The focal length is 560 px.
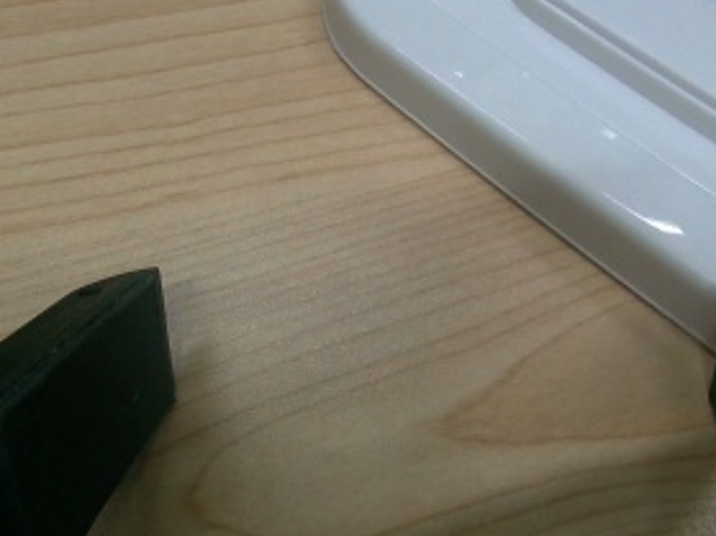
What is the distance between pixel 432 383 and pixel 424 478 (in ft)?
0.053

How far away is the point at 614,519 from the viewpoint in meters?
0.088

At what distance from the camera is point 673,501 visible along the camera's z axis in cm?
8.9

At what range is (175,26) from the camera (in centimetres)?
13.6

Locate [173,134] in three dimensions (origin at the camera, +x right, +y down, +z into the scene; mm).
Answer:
(-40, -29, 122)

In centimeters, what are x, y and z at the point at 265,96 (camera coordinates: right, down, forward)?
(-2.0, -3.9, 12.6)

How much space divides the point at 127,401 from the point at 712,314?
96mm

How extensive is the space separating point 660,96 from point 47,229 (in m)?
0.134

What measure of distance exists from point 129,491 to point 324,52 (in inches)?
3.94

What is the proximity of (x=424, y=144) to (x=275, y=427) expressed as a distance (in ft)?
0.216

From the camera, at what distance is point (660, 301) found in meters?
0.102

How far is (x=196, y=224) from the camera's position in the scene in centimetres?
11.3

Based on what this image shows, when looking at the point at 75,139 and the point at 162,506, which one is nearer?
the point at 162,506

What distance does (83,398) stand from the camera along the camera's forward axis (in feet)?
0.219

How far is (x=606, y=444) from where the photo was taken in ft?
0.305

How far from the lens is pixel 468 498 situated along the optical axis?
0.090 m

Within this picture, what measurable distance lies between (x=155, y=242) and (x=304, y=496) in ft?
0.185

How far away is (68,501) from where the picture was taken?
0.064 m

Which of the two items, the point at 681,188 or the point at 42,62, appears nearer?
the point at 681,188

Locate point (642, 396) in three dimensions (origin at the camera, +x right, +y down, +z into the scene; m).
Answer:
(0.051, 0.023, 0.096)

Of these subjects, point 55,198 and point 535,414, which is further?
point 55,198
